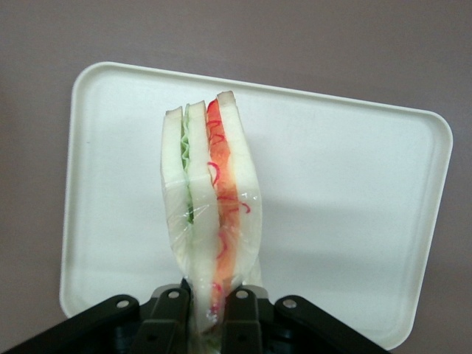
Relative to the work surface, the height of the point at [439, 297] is 0.0 centimetres.
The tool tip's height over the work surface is 13.8 centimetres.
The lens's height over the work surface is 29.5 centimetres.
